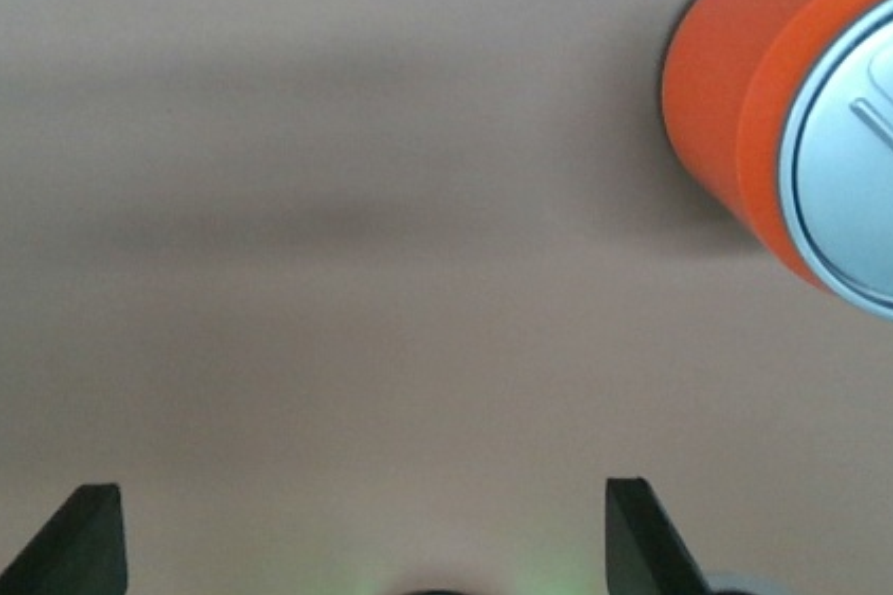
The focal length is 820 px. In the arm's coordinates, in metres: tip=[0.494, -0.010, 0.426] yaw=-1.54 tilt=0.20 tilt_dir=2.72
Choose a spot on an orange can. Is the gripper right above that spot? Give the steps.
Orange can: at (883, 104)
Spot straight below the gripper: (451, 101)
Offset right in the image ≈ 0.197 m
Offset up in the image ≈ 0.037 m
Image right, in the arm's axes = (cos(yaw), sin(yaw)) = (cos(-1.54), sin(-1.54)) = (0.031, -1.000)
Image up, in the arm's axes = (-sin(yaw), cos(yaw)) = (1.000, 0.031)
Move = offset right * image right + offset up * image up = 0.197 * (0.031, -1.000) + 0.037 * (1.000, 0.031) = (0.043, -0.196) m
New position = tip + move = (0.494, -0.010) + (0.043, -0.196) = (0.537, -0.206) m
Length of the move = sqrt(0.043^2 + (-0.196)^2) = 0.201 m
Lined up (within 0.02 m)? 0.201 >= 0.02, so no
